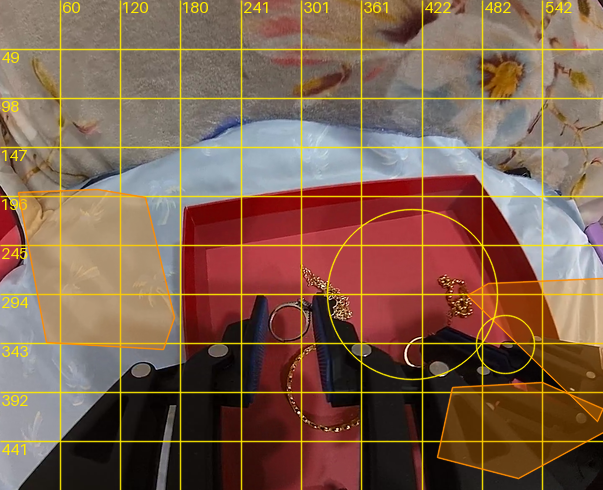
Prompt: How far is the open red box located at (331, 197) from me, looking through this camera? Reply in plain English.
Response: The camera's distance to the open red box located at (331, 197) comes out to 17.3cm.

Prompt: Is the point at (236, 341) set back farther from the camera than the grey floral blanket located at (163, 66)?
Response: No

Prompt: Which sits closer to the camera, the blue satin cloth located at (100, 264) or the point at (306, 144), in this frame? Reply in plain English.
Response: Between the point at (306, 144) and the blue satin cloth located at (100, 264), the nearer to the camera turns out to be the blue satin cloth located at (100, 264).

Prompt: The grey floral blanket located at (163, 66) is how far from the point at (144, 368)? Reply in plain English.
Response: Measured point to point, the point at (144, 368) and the grey floral blanket located at (163, 66) are 23.2cm apart.

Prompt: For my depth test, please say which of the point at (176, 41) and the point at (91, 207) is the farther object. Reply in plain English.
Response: Of the point at (176, 41) and the point at (91, 207), the one farther from the camera is the point at (91, 207).

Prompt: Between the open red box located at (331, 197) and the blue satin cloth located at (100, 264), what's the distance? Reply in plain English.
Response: The real-world distance between the open red box located at (331, 197) and the blue satin cloth located at (100, 264) is approximately 20.3cm.

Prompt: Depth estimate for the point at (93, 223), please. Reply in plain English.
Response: The point at (93, 223) sits 19.7cm from the camera.

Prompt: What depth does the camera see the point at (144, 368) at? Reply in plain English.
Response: The scene depth at the point at (144, 368) is 6.3cm.

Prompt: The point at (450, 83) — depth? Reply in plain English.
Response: Measured from the camera, the point at (450, 83) is 18.7cm away.

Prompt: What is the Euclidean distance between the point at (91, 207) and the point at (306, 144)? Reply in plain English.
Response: In the real scene, the point at (91, 207) and the point at (306, 144) are separated by 23.7cm, point to point.

